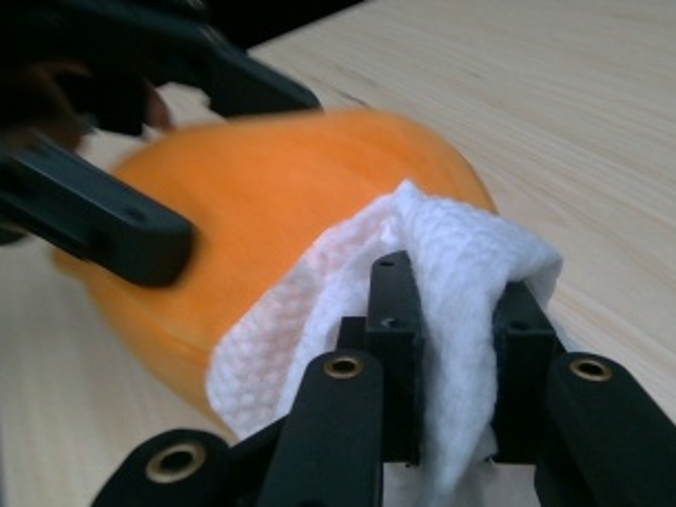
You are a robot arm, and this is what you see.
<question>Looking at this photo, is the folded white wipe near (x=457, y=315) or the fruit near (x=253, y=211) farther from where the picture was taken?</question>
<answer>The fruit</answer>
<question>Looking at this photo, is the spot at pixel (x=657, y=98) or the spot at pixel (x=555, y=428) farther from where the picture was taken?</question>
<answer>The spot at pixel (x=657, y=98)</answer>
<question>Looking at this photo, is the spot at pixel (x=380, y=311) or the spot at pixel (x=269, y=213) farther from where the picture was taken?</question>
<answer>The spot at pixel (x=269, y=213)</answer>
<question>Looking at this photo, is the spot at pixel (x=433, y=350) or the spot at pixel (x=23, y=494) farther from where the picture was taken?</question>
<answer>The spot at pixel (x=23, y=494)</answer>
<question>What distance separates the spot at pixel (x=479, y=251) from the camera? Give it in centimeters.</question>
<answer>8.6 centimeters</answer>
